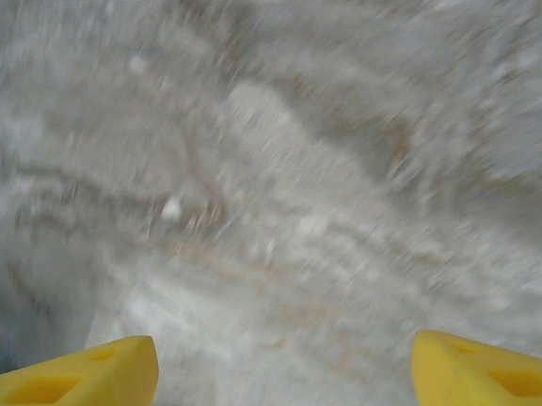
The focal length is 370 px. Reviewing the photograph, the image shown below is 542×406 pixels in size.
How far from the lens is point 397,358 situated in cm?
22.3

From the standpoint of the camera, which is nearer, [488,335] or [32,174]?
[488,335]

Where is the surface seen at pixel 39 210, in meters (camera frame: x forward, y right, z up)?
(0.410, -0.257, -0.008)

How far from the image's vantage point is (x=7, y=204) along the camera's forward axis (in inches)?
17.23

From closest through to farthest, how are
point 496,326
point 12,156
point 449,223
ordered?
point 496,326 → point 449,223 → point 12,156

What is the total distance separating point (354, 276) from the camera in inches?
9.72

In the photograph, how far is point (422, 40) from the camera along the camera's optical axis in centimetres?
26.9

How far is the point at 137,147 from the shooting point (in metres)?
0.368

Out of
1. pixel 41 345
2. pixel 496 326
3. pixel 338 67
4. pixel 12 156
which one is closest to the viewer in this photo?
pixel 496 326

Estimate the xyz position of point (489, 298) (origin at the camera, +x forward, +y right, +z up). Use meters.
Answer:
(0.210, 0.129, -0.056)

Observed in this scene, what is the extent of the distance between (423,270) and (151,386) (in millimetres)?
187

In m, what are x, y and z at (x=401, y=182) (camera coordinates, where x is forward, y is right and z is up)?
(0.250, 0.089, 0.014)

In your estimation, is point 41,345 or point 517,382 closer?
point 517,382

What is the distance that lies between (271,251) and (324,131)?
10.1cm

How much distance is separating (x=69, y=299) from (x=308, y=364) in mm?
248

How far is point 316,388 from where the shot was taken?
0.239 metres

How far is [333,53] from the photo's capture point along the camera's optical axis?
29.9cm

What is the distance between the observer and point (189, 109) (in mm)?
351

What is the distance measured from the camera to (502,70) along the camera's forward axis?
9.45 inches

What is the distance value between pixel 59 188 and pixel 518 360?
0.437 m

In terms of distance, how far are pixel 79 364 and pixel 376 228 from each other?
207 mm

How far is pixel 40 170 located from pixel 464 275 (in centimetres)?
44.3

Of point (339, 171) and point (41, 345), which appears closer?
point (339, 171)
